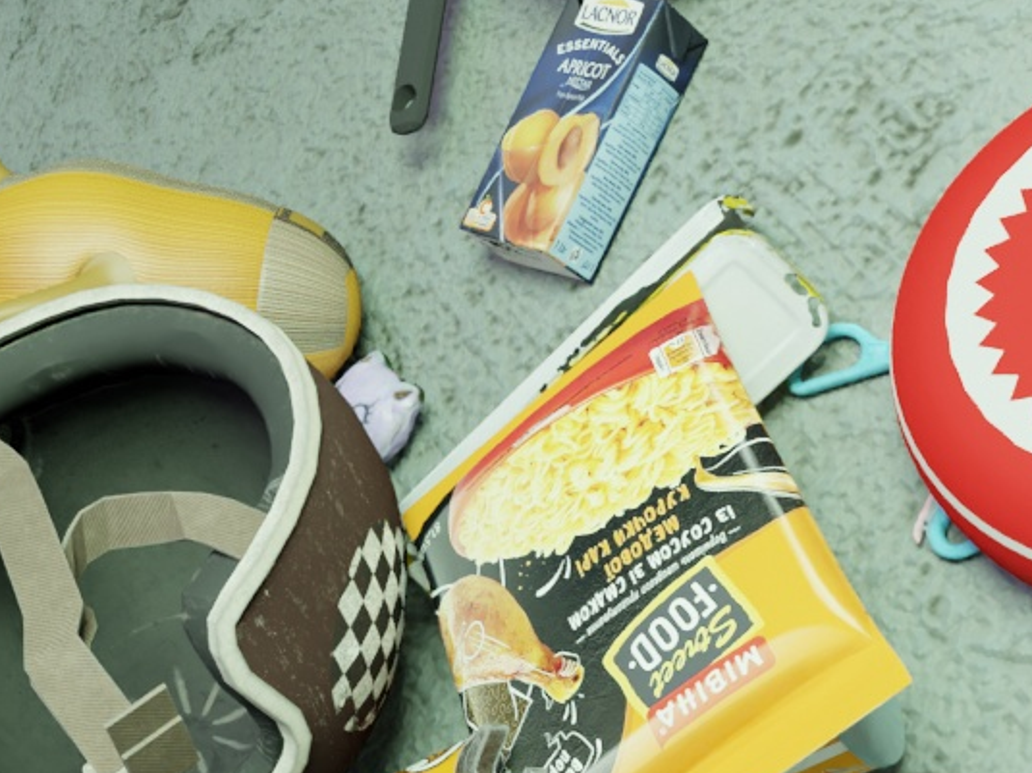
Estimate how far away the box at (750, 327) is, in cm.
75.1
